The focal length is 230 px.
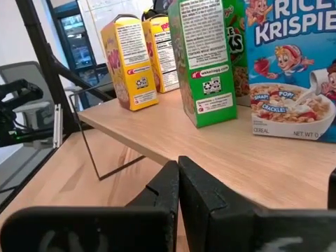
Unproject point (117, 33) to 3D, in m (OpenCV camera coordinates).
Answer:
(-0.067, -0.122, 0.294)

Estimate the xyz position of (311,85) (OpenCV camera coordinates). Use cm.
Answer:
(10.2, -2.9, 16.5)

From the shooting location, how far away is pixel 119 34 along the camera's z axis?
0.29m

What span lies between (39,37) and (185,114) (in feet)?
2.01

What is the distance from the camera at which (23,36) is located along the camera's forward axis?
3012mm

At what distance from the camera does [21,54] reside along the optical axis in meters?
2.96

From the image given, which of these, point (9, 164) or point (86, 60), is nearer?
point (9, 164)

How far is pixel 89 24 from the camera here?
322.8 centimetres

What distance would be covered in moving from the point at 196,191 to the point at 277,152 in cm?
12.8

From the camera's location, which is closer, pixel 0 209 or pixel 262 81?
pixel 262 81

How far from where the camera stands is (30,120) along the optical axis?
174.4 centimetres

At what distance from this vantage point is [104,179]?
45.8 cm

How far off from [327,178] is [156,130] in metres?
0.16

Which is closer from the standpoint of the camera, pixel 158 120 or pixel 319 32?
pixel 319 32

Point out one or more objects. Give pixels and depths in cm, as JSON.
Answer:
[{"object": "boxes", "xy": [208, 63], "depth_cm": 21.2}]

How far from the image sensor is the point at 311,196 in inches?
5.06

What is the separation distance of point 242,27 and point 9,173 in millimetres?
3106

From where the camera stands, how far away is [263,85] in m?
0.18
